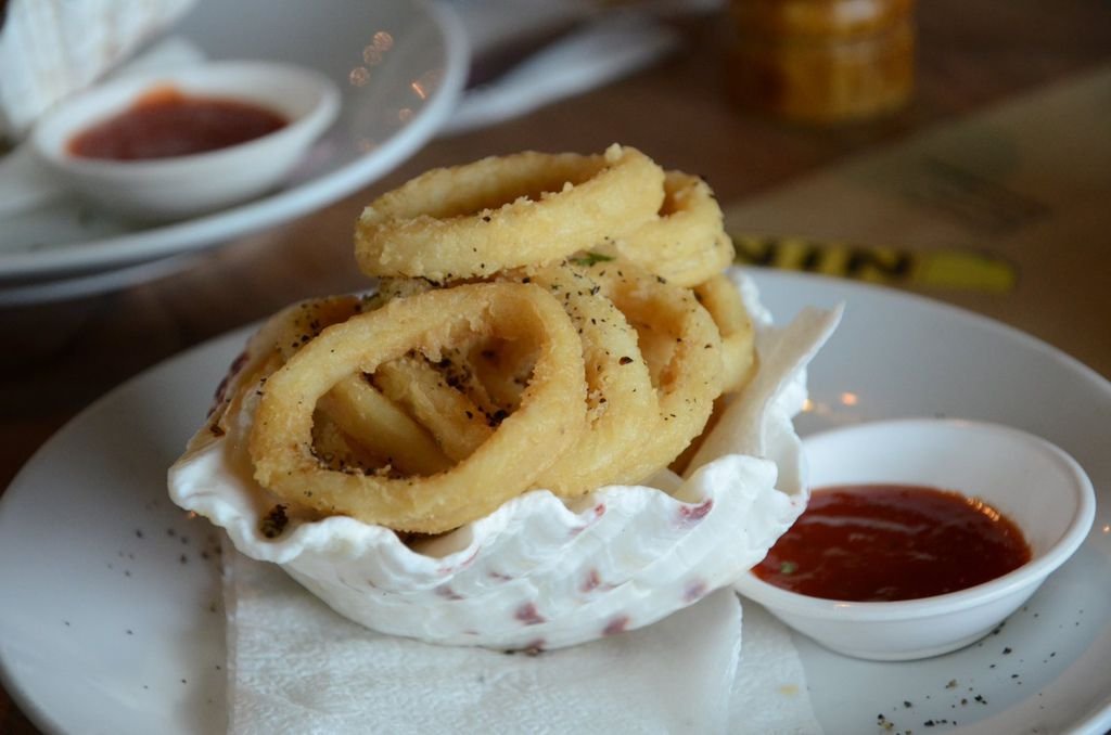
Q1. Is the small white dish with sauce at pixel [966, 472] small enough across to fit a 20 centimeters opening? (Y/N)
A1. Y

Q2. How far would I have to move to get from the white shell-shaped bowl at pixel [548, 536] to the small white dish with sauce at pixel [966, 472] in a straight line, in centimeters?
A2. 11.8 centimeters or so.

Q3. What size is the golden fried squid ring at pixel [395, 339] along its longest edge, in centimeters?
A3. Estimated 7.1 centimeters.

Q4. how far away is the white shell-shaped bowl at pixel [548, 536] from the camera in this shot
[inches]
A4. Roughly 16.1 inches.

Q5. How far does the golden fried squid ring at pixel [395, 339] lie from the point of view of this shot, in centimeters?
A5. 43.1 centimeters or so.

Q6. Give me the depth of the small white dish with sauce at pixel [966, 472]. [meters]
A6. 0.474 meters.

